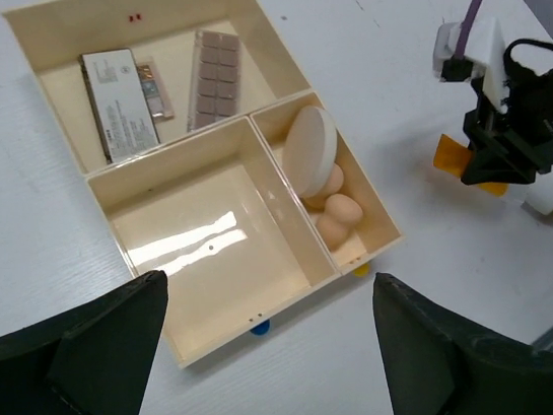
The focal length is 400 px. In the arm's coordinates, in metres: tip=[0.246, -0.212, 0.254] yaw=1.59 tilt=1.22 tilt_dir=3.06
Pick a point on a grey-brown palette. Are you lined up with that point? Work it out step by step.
Grey-brown palette: pixel (214, 98)
Going straight down, the gripper lands at: (213, 332)
Gap right in the image ≈ -0.014 m
Gap up in the image ≈ 0.240 m
Image right, in the arm's axes = (cos(yaw), sin(yaw)) = (cos(1.59), sin(1.59)) = (-0.019, 1.000)
Image up, in the arm's axes = (-sin(yaw), cos(yaw)) = (-1.000, -0.019)
Move = gap right × image right + gap up × image up = -0.014 × (-0.019, 1.000) + 0.240 × (-1.000, -0.019) = (-0.240, -0.019) m
Goal = tip + move = (0.246, -0.212) + (-0.240, -0.019) = (0.006, -0.231) m
Length of the move = √((-0.240)² + (-0.019)²) = 0.241 m
Lined up (within 0.02 m)? 0.241 ≥ 0.02, so no
